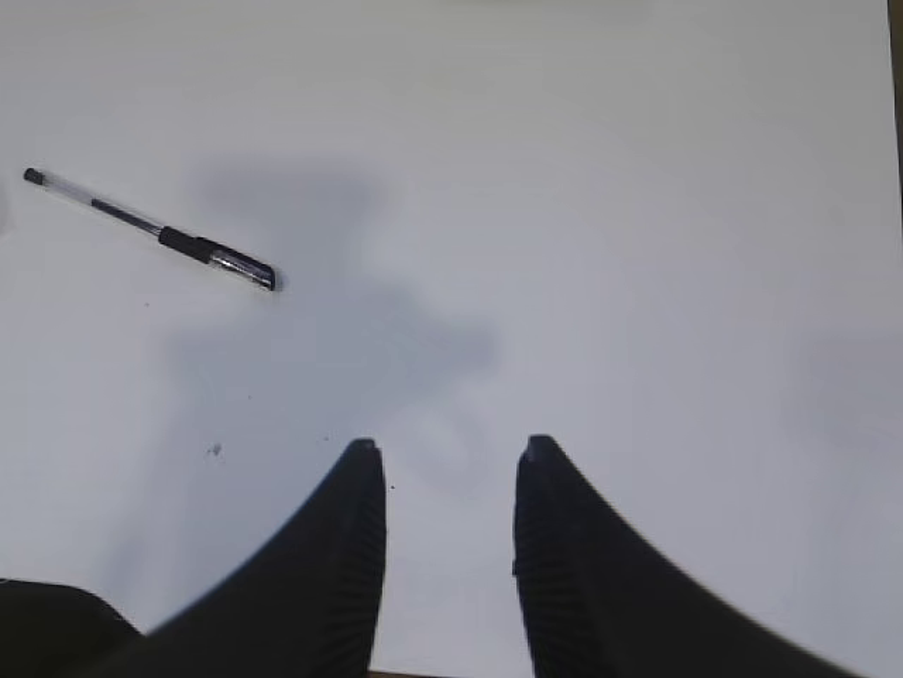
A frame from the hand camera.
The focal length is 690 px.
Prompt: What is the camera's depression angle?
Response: 77°

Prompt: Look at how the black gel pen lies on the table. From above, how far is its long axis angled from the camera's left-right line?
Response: 23°

